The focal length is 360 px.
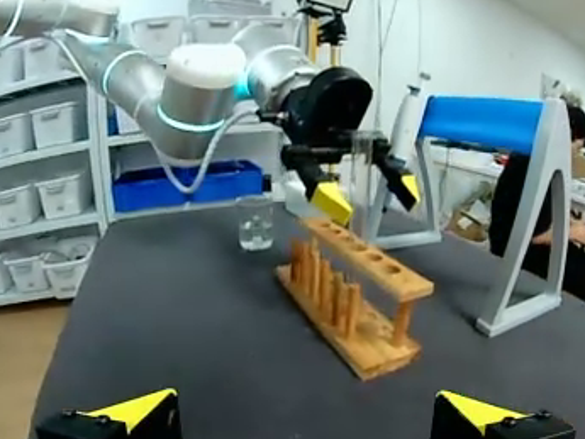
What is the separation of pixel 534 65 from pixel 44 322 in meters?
5.218

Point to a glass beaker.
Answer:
[253, 224]

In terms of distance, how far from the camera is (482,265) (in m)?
0.536

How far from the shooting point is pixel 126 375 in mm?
295

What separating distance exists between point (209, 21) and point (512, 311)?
200.7cm

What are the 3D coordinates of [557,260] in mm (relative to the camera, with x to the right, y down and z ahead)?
(345, 41, 373)

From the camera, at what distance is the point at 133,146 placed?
2.274m

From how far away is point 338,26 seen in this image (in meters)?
1.982

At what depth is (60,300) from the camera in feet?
6.319

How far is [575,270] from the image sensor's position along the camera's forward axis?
1050 mm

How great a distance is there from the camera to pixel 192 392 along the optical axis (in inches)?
10.96

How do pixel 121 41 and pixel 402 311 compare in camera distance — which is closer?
pixel 402 311

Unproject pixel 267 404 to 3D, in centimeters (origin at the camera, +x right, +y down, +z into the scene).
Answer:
(-2.2, 15.1, 26.6)

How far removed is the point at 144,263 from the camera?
22.22 inches

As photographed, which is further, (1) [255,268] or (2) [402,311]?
(1) [255,268]

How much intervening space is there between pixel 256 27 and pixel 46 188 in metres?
1.795

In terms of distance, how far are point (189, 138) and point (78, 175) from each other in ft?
5.488

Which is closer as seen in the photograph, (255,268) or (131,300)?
(131,300)
